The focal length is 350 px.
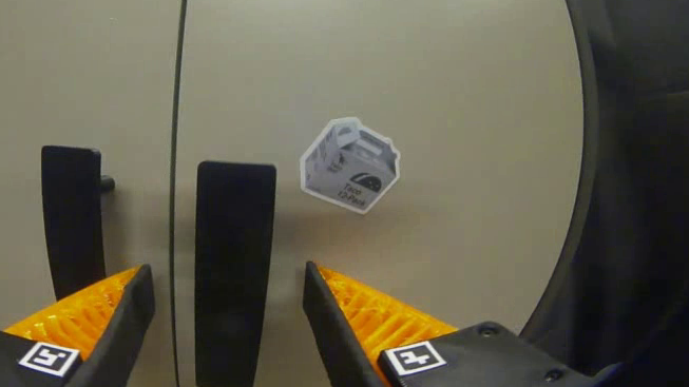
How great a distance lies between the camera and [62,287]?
0.119 meters

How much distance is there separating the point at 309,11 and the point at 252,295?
157 mm

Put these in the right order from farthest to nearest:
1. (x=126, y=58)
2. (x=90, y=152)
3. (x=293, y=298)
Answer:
1. (x=293, y=298)
2. (x=126, y=58)
3. (x=90, y=152)

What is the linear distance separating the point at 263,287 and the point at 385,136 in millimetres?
99

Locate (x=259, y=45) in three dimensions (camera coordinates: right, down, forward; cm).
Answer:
(-3.9, -8.1, 14.7)

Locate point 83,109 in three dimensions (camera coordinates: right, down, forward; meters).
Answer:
(-0.136, -0.047, 0.134)

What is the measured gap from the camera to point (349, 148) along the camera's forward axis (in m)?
0.167

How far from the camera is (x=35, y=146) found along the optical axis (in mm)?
132

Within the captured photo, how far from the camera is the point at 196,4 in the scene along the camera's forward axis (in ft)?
0.441

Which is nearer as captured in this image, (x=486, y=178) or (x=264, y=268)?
(x=264, y=268)

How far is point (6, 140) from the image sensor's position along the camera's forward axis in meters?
0.125

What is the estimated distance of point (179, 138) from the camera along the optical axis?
0.150 meters

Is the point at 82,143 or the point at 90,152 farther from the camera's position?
the point at 82,143

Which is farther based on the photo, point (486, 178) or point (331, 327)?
point (486, 178)

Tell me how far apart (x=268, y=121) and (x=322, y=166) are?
1.42 inches

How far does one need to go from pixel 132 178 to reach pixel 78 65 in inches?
3.15

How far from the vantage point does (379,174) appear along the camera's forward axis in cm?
17.3

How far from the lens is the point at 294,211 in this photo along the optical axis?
16.9 centimetres

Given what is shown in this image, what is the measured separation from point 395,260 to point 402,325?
0.080 meters

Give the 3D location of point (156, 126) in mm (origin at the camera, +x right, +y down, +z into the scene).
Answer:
(-92, -36, 146)

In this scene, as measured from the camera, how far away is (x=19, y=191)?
0.135m

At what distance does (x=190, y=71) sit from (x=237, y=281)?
11.6cm

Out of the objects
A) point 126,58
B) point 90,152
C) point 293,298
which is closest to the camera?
point 90,152
